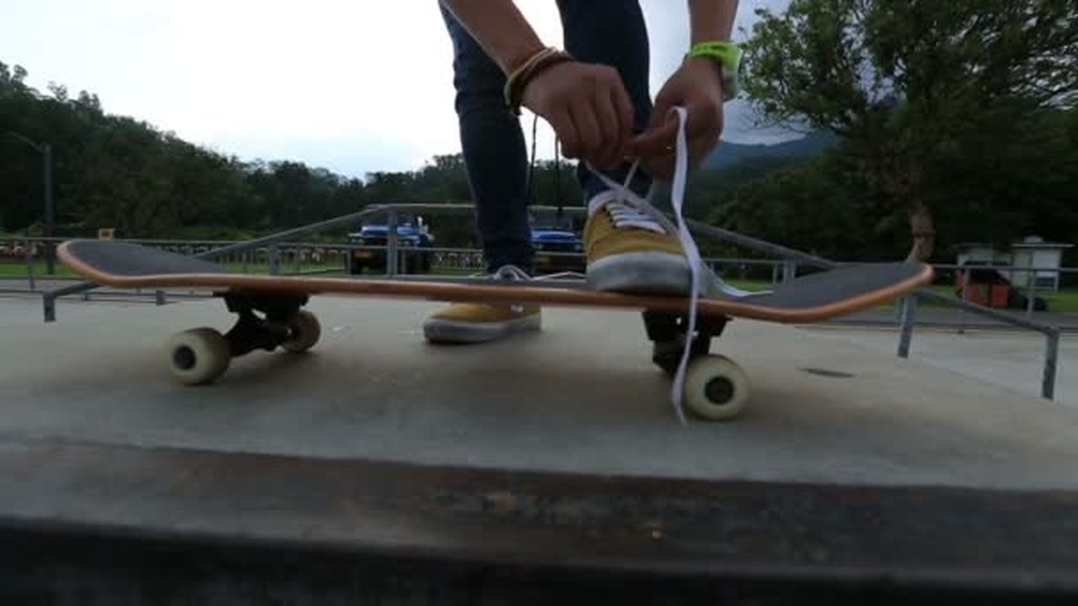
<question>checking depth order, the skateboard truck at pixel <243, 335> or the yellow sneaker at pixel <483, 318> nearer the camera?</question>
<answer>the skateboard truck</answer>
<question>Find the distance between the beaded bracelet at pixel <531, 73> and the camera.</question>
<answer>59.5 centimetres</answer>
<question>In this photo, does the white shoelace at pixel <660, 224> lie less than 100 centimetres from the point the shot was taken from?</question>
<answer>yes</answer>
<question>Pick the farther one: the point at <669, 295> or the point at <717, 29>.</question>
<answer>the point at <717, 29></answer>
<question>distance from camera to the point at <727, 404>?</question>
<answer>60.8 centimetres</answer>
<question>Measure the straight-line distance from the point at <669, 295> to the beaded bracelet at pixel <531, 73>.</question>
<answer>20.5 centimetres</answer>
<question>please estimate depth for the point at <467, 2></question>
<answer>61.8 centimetres</answer>
